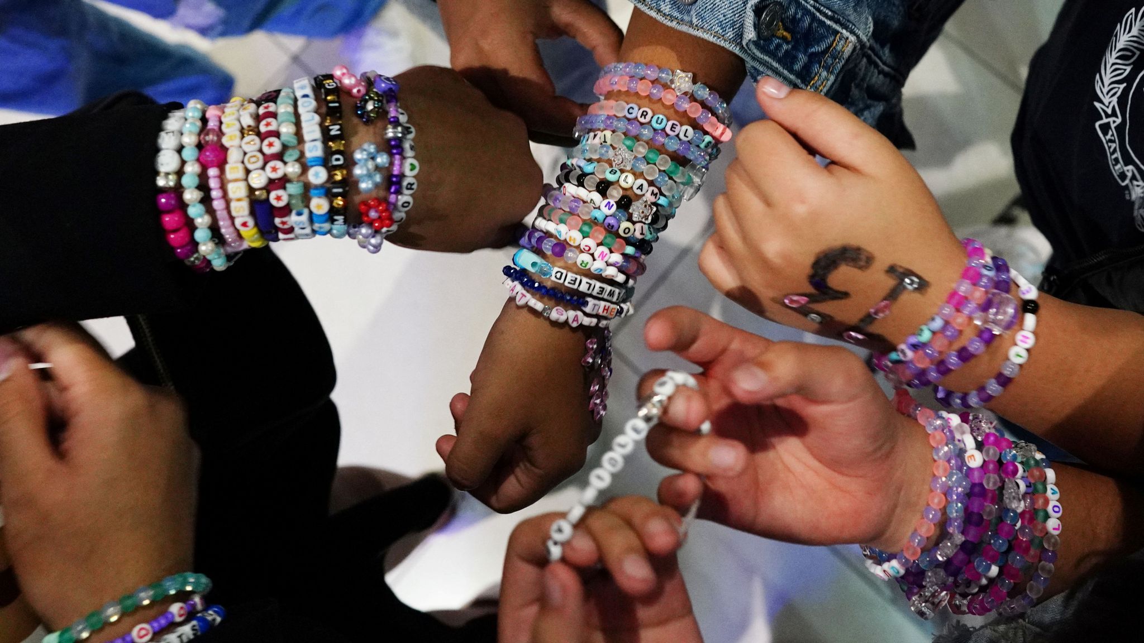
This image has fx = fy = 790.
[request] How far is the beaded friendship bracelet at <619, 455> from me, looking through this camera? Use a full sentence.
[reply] Relative to the camera, the beaded friendship bracelet at <619, 455> sits at a depth of 36.1cm.
